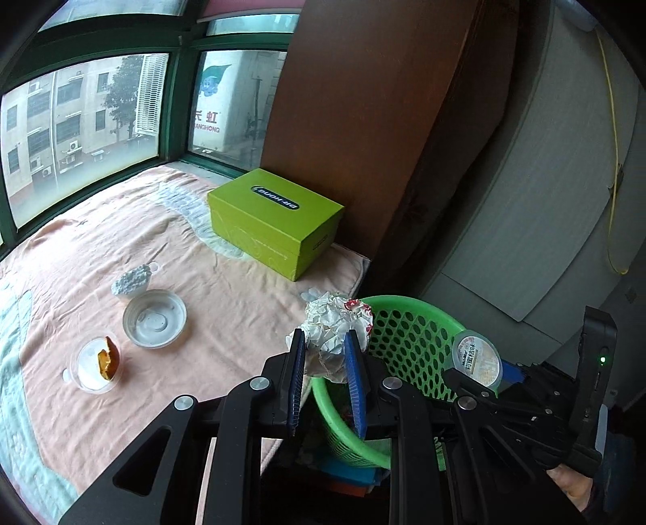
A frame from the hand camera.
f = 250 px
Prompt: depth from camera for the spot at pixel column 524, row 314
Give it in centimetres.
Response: 61.5 centimetres

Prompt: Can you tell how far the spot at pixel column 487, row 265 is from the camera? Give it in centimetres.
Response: 60.7 centimetres

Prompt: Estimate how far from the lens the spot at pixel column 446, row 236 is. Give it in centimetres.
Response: 68.5 centimetres

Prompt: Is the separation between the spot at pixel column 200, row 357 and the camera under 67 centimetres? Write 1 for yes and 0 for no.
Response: 1

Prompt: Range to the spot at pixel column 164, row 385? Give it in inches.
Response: 8.9 inches

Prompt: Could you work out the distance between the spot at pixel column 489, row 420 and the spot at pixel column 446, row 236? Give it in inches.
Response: 28.7 inches

